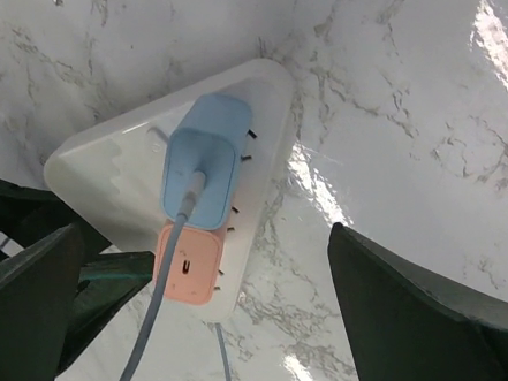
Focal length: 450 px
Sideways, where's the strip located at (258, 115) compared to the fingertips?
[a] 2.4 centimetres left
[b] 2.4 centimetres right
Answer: [b]
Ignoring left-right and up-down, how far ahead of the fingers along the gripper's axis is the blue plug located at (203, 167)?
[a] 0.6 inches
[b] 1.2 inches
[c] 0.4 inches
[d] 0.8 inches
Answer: [b]
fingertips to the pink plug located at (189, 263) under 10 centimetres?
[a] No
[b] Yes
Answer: [b]
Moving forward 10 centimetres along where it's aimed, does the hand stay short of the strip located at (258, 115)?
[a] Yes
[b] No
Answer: [b]
